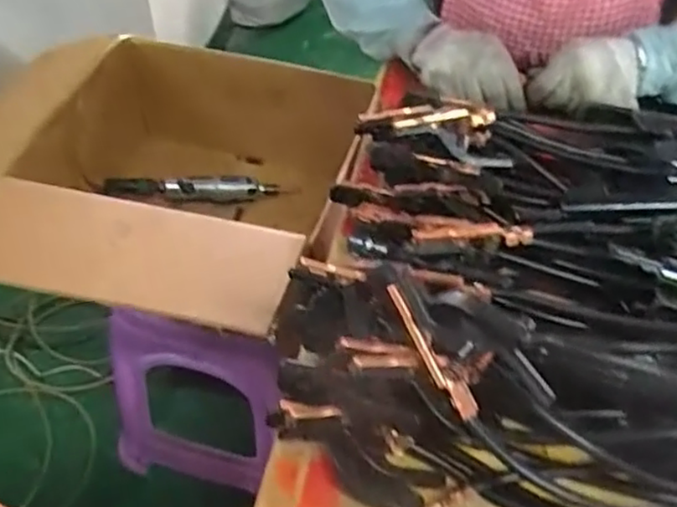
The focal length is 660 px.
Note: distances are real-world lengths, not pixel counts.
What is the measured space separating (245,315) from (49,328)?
0.980 meters

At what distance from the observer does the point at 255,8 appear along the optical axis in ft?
8.035

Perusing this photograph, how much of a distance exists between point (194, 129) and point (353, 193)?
577 millimetres

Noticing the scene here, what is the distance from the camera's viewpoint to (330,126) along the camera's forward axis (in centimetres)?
110.1

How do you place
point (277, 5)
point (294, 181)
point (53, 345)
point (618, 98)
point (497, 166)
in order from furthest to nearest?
point (277, 5), point (53, 345), point (294, 181), point (618, 98), point (497, 166)

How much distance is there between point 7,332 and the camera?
1490 mm

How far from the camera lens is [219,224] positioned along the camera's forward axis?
76.4 cm

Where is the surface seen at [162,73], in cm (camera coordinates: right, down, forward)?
(-28.2, -28.9, 105.4)

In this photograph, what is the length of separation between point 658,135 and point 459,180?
0.237m

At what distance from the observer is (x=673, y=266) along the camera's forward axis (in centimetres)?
50.4

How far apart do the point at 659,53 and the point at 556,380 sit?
0.412 m

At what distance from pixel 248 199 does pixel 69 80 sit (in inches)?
13.61

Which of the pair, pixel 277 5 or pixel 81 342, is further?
pixel 277 5

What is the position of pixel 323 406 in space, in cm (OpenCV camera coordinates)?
(-1.0, 10.4, 44.7)

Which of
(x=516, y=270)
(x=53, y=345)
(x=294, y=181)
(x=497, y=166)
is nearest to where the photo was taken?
(x=516, y=270)

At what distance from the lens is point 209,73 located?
41.22 inches

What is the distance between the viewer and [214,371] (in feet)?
3.218

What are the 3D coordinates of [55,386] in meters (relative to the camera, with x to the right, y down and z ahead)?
(-0.584, 0.274, 1.362)

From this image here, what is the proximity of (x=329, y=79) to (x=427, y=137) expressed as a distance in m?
0.441

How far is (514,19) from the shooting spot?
2.513 feet

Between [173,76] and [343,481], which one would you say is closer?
[343,481]

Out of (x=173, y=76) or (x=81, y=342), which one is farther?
(x=81, y=342)

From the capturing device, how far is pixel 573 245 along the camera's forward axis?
1.773 ft
